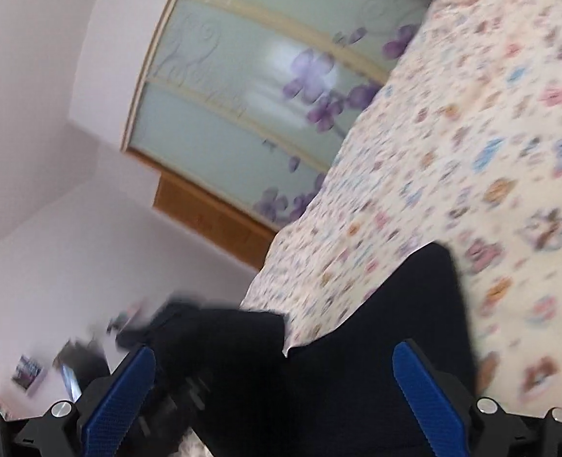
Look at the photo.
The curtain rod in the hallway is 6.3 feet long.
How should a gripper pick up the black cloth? Pinch a fold and lift gently
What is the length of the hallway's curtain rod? 6.3 feet
Tell me how far it is between point (56, 199) and the bed at (518, 147). [m] Just the number. 4.26
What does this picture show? A tilted view of a black cloth lying on a pale, colourfully patterned bedspread, with blue-padded gripper fingers at the bottom edge and flower-decorated panels in the background.
